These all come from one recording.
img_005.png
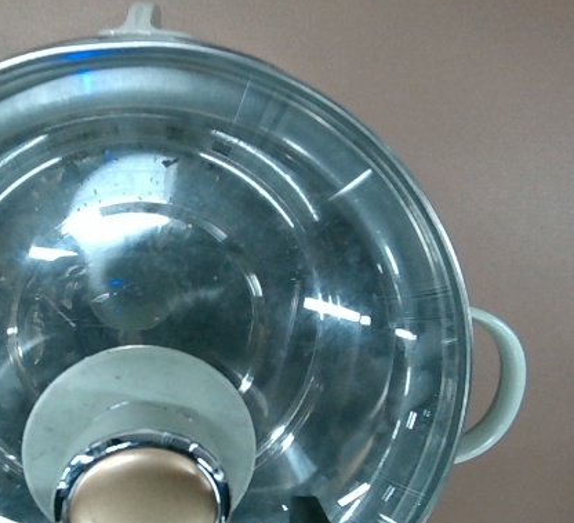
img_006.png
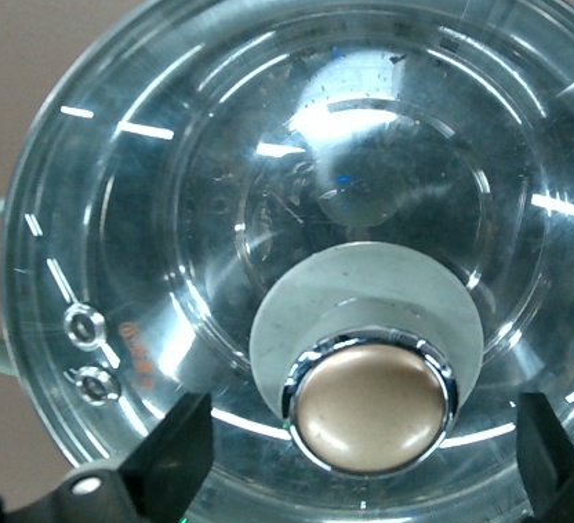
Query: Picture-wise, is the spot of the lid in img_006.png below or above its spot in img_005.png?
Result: above
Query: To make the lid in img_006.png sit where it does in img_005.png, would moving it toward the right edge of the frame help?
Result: no
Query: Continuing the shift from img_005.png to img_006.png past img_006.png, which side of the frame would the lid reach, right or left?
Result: right
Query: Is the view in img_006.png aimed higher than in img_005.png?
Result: no
